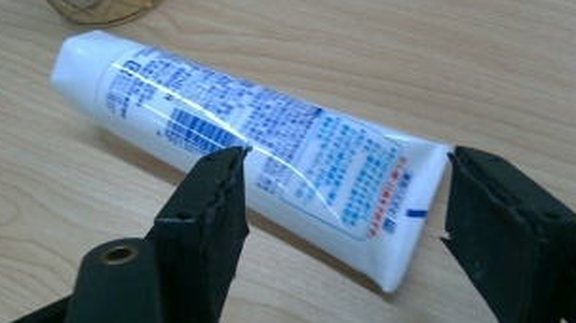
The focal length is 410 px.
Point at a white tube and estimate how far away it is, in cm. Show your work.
Pixel: (343, 175)
Endpoints: (51, 80), (423, 220)
Span in the image = √((423 - 51)² + (220 - 80)²) = 397 px
Actual span ≈ 15.3 cm
Distance from the camera = focal length · actual span / span in the image = 410 · 15.3 / 397 = 15.8 cm
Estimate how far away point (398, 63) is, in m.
0.198
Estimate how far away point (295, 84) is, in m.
0.195
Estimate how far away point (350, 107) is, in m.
0.185
